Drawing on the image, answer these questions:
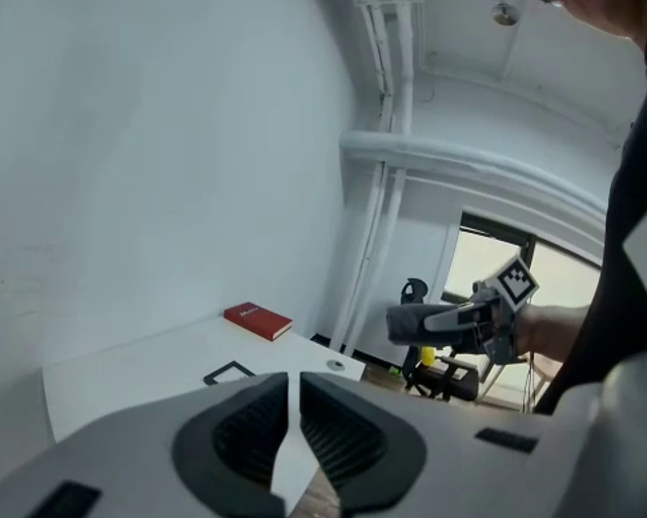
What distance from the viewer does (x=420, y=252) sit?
1.863 m

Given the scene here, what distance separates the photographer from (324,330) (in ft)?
7.308

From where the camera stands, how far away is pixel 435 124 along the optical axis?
1621 mm

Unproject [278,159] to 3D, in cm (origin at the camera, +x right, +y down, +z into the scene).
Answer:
(-20.7, -49.6, 92.4)

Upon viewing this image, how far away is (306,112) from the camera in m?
1.040

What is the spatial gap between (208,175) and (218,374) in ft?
2.055

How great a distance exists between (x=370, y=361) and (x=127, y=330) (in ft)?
7.034

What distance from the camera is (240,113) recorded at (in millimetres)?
633

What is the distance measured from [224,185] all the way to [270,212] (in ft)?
1.061

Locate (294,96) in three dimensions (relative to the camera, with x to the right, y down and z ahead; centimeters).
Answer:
(-12.1, -85.8, 90.4)

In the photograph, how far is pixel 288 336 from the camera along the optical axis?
0.764 meters

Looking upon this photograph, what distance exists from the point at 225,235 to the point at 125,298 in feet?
1.387

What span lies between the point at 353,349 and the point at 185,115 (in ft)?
6.860

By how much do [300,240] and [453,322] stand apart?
112.1cm

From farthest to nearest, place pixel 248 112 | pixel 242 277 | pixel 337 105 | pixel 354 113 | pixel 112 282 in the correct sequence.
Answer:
1. pixel 354 113
2. pixel 337 105
3. pixel 242 277
4. pixel 248 112
5. pixel 112 282

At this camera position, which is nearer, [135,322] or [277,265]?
[135,322]

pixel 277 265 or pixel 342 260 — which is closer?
pixel 277 265

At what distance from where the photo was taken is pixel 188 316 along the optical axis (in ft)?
2.001

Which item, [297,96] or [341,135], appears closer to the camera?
[297,96]

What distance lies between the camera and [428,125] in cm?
164.4

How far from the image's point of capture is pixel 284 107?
2.791ft

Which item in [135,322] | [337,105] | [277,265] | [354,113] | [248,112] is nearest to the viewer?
[135,322]

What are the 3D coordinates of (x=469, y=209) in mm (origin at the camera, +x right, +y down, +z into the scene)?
(1398, -483, 1748)
